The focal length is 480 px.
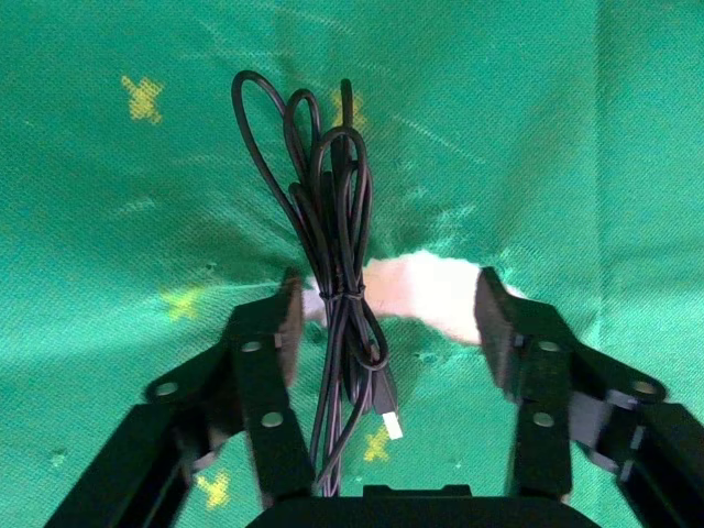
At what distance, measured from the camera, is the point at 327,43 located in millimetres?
165

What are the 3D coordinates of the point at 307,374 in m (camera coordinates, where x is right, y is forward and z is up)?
(-0.017, 0.182, -0.042)

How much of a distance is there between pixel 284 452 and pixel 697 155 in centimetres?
19.9

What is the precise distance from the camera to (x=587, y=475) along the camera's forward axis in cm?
20.2

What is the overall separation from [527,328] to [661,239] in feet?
0.359

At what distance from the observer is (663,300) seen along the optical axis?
0.197m

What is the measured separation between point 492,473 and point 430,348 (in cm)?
6.2

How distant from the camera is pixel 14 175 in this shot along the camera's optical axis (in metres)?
0.158

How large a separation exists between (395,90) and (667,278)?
13.6 cm

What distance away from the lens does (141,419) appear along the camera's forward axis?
9.3 centimetres

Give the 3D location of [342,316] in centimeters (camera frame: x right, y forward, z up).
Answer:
(-0.3, 16.4, -1.8)

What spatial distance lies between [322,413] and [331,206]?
0.074 m

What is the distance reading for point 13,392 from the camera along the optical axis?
0.167 meters

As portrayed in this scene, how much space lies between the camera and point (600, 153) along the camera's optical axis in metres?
0.183

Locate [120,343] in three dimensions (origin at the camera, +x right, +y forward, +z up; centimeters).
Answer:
(-8.2, 17.0, -2.8)

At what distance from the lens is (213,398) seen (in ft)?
0.350

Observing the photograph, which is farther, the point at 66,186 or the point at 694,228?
the point at 694,228

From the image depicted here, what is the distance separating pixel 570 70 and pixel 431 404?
0.450 feet

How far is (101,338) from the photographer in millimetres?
169

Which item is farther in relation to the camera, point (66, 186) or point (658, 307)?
point (658, 307)
